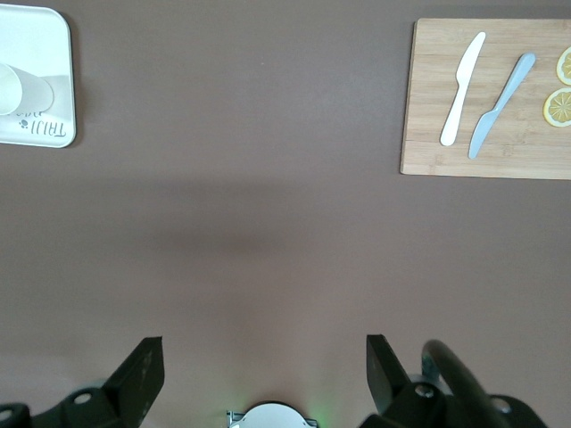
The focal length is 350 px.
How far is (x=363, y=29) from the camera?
542 mm

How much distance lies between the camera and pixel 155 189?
61.8 centimetres

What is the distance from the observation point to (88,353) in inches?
27.69

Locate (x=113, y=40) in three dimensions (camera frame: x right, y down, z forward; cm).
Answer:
(-28.7, -28.9, 56.4)

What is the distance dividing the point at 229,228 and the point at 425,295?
1.250 ft

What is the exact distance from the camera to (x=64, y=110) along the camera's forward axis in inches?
23.26

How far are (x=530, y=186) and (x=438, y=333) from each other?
1.014ft

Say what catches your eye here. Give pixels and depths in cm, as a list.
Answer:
- wooden cutting board [486, 98]: 54.8 cm
- tray [53, 36]: 56.3 cm
- cup [18, 88]: 51.0 cm

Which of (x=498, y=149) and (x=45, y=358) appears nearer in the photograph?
(x=498, y=149)

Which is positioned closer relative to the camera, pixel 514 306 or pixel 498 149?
pixel 498 149

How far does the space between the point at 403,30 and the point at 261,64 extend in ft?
0.756

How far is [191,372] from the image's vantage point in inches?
27.59

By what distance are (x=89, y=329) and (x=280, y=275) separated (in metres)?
0.407

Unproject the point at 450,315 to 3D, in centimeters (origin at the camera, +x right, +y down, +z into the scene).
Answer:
(30.5, 18.7, 64.4)

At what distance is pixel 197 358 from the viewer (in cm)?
69.2

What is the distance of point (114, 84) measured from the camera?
0.580 metres

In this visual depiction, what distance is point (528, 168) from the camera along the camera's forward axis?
0.570 m

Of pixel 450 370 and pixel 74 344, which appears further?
pixel 74 344
